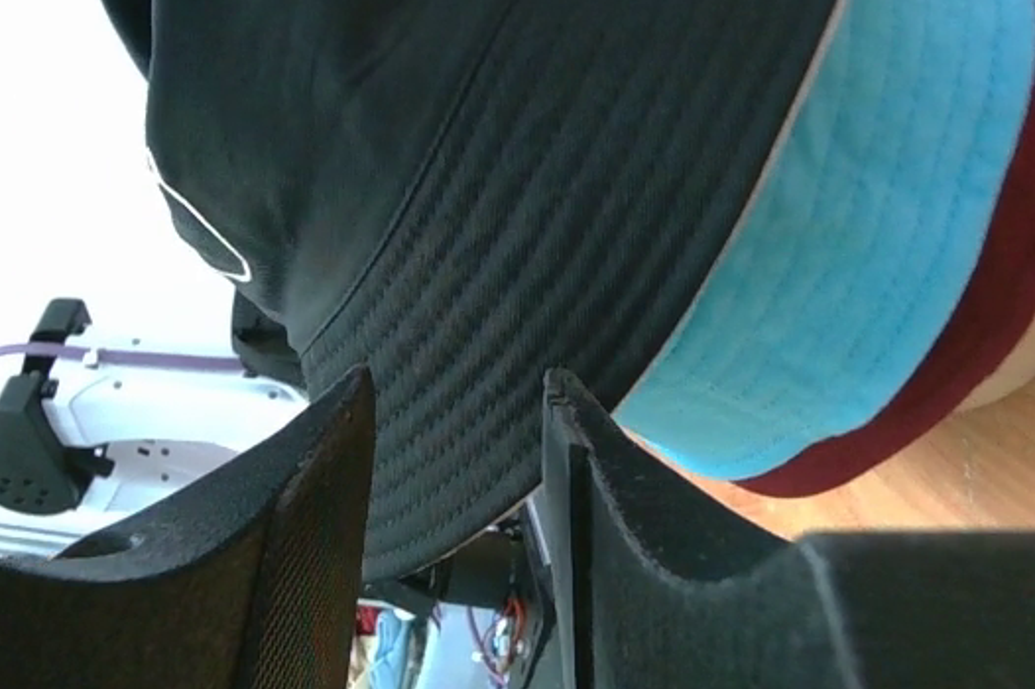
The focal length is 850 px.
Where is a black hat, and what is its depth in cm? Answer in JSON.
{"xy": [471, 16], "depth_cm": 15.7}
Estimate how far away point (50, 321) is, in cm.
52.5
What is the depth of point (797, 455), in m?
0.217
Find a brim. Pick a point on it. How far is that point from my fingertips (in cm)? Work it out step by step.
Where the fingertips would meet: pixel (461, 390), depth ≈ 14.9 cm
Brim: pixel (575, 203), depth ≈ 15.3 cm
Ahead = object depth - fingertip depth = 15.3 - 14.9 = 0.4 cm
Right of the fingertips ≈ 2.0 cm
Down from the fingertips ≈ -3.3 cm
Straight-line distance = sqrt(ahead^2 + right^2 + down^2) = sqrt(0.4^2 + 2.0^2 + (-3.3)^2) = 3.9 cm
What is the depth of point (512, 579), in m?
0.677
